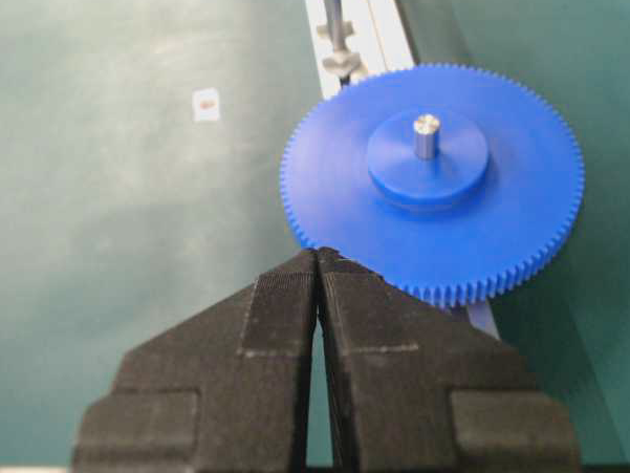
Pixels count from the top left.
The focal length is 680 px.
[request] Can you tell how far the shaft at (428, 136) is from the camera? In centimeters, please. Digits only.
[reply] 29.9
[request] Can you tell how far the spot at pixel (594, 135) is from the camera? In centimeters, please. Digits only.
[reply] 39.0
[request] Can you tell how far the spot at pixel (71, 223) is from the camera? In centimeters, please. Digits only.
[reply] 41.0
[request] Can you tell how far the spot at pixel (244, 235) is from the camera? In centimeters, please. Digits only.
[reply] 38.6
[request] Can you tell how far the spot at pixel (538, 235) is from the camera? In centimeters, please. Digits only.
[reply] 28.9
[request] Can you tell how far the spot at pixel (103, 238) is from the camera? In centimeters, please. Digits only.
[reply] 40.0
